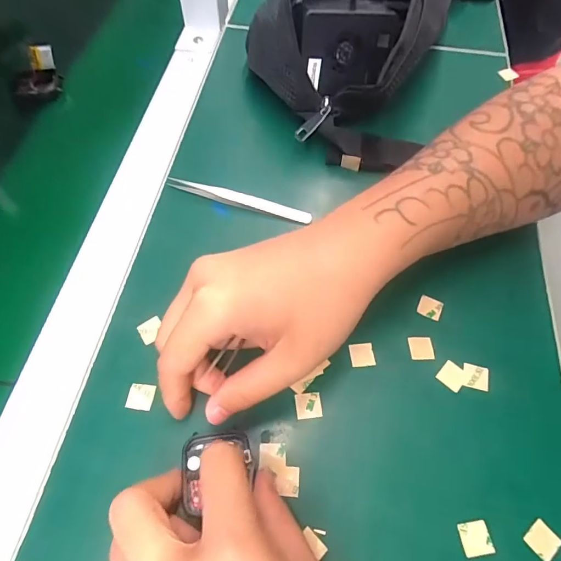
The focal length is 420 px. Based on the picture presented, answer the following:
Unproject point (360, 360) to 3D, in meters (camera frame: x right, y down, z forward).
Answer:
(0.051, 0.052, 0.273)

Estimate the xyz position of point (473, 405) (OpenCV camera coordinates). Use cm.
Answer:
(11.9, 7.7, 26.2)

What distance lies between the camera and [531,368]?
26.9 centimetres

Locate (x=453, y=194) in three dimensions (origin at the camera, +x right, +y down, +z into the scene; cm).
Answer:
(10.1, -5.0, 24.6)

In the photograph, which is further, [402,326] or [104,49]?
[104,49]

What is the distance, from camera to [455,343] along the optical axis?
28.1cm

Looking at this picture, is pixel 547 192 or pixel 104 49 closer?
pixel 547 192

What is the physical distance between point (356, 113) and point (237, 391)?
271 mm

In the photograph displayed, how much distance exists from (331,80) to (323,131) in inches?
1.62

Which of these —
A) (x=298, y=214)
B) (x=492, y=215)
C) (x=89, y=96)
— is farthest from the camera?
(x=89, y=96)

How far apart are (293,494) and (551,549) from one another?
0.452 feet

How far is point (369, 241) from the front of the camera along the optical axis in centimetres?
22.1

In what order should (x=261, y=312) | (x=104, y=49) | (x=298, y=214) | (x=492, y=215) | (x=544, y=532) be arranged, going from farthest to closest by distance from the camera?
(x=104, y=49) > (x=298, y=214) > (x=492, y=215) > (x=544, y=532) > (x=261, y=312)

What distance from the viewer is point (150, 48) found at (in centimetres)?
62.5

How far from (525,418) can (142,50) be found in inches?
26.10

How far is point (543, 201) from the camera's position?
0.28m

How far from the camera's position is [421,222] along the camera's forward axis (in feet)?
0.76

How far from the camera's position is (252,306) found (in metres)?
0.20

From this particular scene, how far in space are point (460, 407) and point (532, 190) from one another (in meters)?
0.14

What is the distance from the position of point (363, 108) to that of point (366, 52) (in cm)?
4.3

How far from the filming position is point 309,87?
345 mm

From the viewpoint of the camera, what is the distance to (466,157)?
257 mm

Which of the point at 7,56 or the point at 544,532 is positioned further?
the point at 7,56
